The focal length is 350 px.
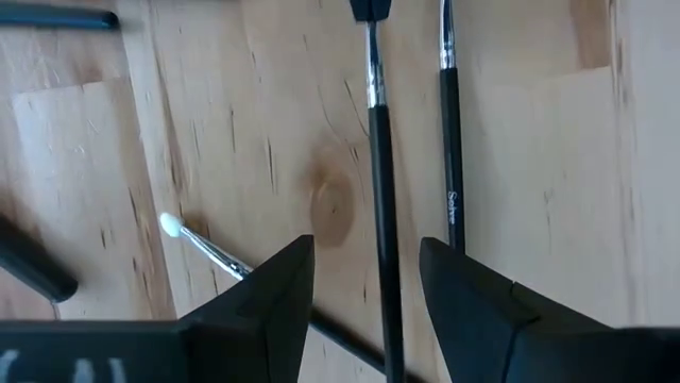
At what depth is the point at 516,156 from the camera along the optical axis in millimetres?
127

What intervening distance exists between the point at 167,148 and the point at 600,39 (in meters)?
0.163

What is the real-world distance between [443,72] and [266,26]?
6.5 centimetres

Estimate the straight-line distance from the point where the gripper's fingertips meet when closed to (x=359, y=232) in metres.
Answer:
0.020

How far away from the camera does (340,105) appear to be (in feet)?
0.409

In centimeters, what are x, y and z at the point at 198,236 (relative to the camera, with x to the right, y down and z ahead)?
(-5.3, 1.5, 12.6)

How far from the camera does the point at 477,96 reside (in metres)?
0.125

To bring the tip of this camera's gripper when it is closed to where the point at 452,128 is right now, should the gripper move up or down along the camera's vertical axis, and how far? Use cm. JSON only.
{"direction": "up", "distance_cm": 4.3}

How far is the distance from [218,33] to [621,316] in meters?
0.185

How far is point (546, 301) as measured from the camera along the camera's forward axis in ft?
0.219

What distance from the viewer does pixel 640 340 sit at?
0.126 feet

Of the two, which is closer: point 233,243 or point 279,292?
point 279,292

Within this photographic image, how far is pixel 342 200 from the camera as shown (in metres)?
0.128

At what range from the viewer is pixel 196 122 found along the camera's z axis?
0.409ft

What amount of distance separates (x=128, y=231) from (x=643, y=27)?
0.665 ft

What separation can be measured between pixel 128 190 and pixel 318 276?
7.7 cm

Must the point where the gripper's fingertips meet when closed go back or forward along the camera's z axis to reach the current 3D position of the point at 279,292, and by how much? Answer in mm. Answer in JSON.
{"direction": "back", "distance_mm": 42}

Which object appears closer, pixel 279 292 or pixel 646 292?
pixel 279 292

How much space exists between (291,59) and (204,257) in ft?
0.262

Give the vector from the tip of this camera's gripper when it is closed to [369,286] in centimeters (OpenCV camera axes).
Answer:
(0.0, 1.6, 2.1)

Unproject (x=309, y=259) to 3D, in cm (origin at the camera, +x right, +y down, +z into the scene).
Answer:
(-0.9, 1.7, 9.1)

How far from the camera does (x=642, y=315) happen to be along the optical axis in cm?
13.2

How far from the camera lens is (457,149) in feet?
0.404

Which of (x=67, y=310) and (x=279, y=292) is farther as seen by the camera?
(x=67, y=310)

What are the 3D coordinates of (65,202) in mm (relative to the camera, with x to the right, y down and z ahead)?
(-103, 3, 127)
